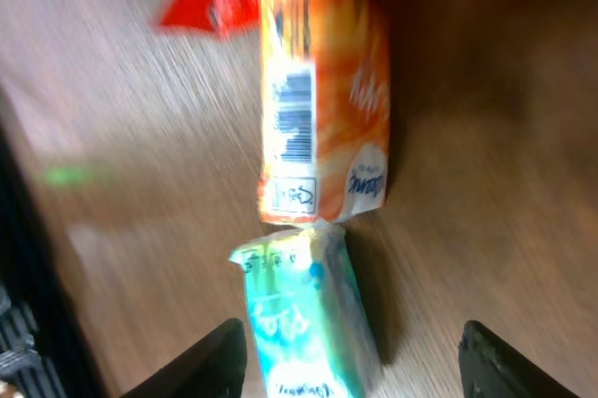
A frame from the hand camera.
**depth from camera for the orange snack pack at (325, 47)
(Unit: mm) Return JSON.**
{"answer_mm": 107}

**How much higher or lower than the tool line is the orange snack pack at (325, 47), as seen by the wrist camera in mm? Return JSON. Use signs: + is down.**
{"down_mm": -68}

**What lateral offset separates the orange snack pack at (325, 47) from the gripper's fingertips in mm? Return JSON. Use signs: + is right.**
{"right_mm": -8}

